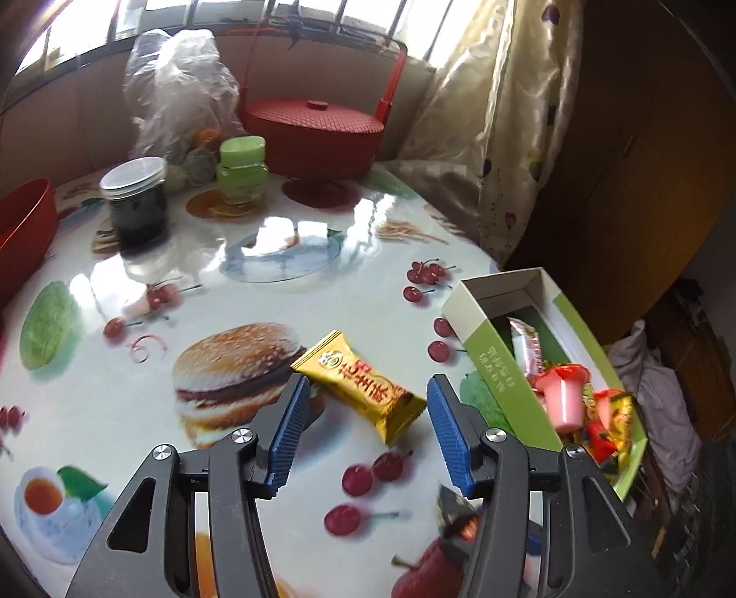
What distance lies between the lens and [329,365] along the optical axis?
0.17 meters

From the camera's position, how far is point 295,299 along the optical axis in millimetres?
207

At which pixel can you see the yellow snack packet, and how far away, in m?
(363, 391), 0.154 m

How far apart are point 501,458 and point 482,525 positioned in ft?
0.07

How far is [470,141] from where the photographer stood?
582mm

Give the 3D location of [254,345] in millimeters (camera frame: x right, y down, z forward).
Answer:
(-73, 24, 174)

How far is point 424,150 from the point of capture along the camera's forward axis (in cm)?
62.0

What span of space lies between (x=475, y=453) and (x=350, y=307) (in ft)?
0.52

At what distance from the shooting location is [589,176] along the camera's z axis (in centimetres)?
58.3

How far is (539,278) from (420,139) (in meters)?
0.51

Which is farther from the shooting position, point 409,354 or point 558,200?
point 558,200

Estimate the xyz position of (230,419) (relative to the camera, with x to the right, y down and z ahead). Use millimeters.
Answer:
(-77, 63, 140)

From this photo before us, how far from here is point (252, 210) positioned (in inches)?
10.40

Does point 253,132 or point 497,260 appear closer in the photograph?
point 253,132

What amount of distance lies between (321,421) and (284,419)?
0.247ft

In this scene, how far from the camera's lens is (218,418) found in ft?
0.45

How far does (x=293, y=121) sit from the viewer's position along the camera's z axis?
0.28 m

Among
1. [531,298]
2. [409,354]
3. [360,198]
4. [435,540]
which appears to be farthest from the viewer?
[360,198]
